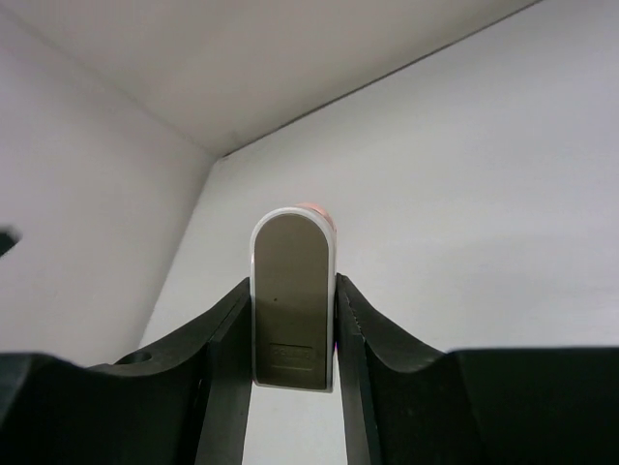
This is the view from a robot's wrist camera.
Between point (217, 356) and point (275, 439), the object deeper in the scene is point (275, 439).
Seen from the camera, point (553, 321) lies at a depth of 30.3 cm.
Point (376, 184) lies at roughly 52.0 cm from the camera.
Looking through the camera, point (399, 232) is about 45.4 cm away.
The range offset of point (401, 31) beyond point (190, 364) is 51.3 cm.
